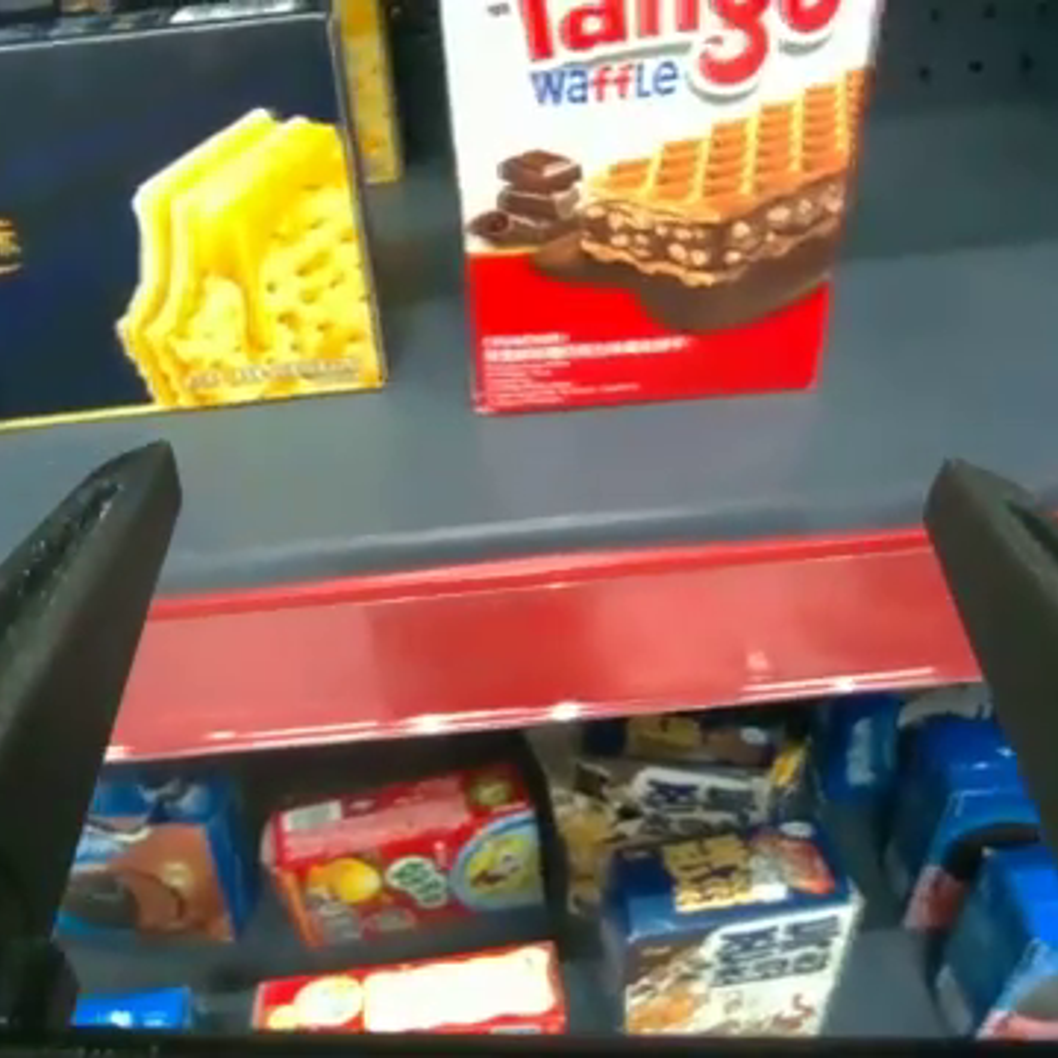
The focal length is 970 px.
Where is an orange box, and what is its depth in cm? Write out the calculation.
Pixel: (401, 856)
Edge pixels: (274, 884), (535, 829)
Apparent size = sqrt((535 - 274)**2 + (884 - 829)**2) = 267 px
Actual size ~ 15.6 cm
Distance = focal length * actual size / apparent size = 970 * 15.6 / 267 = 56.7 cm
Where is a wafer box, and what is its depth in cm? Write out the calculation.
Pixel: (656, 119)
Edge pixels: (462, 205), (847, 205)
Apparent size = 847 - 462 = 385 px
Actual size ~ 9.7 cm
Distance = focal length * actual size / apparent size = 970 * 9.7 / 385 = 24.4 cm
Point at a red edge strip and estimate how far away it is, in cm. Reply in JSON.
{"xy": [598, 633], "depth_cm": 23.7}
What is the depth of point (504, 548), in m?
0.240
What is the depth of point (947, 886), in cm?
53.4
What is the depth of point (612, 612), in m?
0.236
